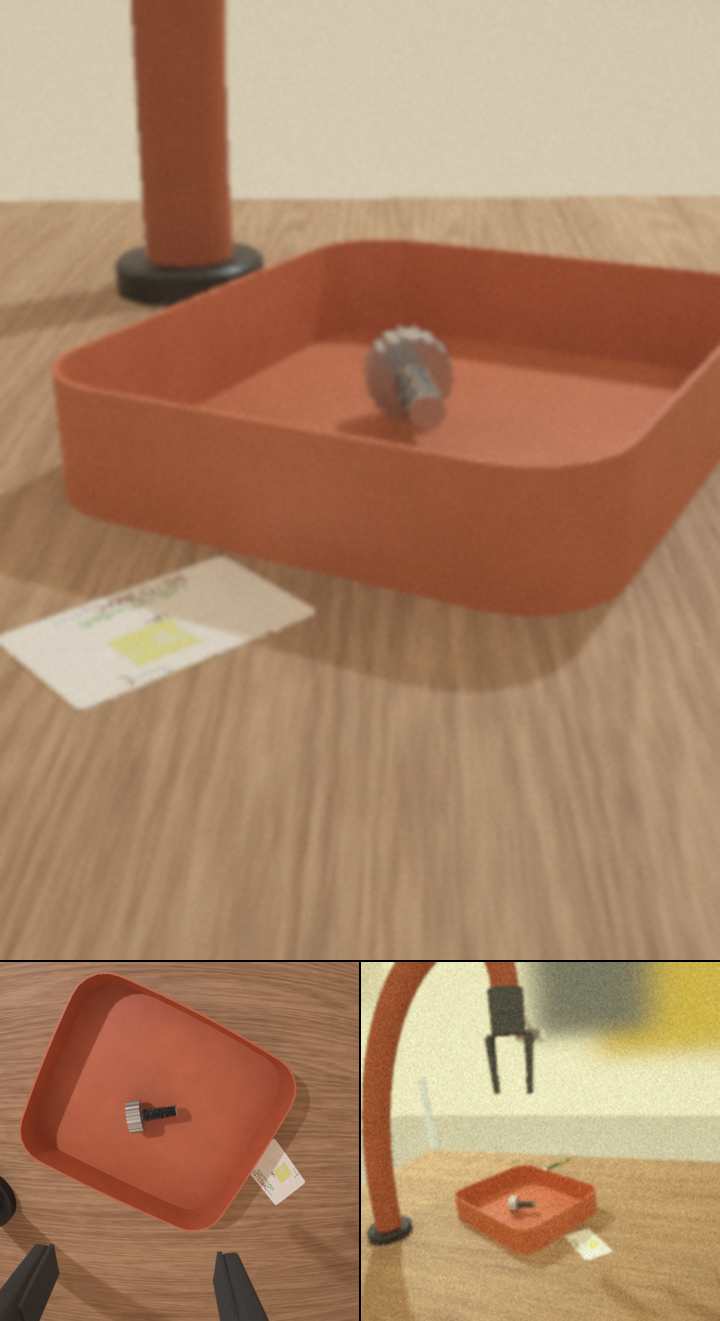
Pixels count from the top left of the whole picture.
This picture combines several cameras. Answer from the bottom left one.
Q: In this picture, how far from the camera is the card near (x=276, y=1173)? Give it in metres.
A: The card near (x=276, y=1173) sits about 0.399 meters away.
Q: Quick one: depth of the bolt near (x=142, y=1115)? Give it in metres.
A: It's roughly 0.340 meters from the lens.
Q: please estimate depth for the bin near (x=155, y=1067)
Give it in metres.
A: 0.350 meters or so.
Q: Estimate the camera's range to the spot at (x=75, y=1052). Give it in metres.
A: The spot at (x=75, y=1052) sits about 0.340 meters away.
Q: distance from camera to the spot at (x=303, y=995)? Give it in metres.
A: The spot at (x=303, y=995) sits about 0.327 meters away.
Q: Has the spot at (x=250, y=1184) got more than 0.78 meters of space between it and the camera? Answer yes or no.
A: No.
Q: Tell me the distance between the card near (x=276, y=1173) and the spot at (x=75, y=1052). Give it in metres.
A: roughly 0.302 meters
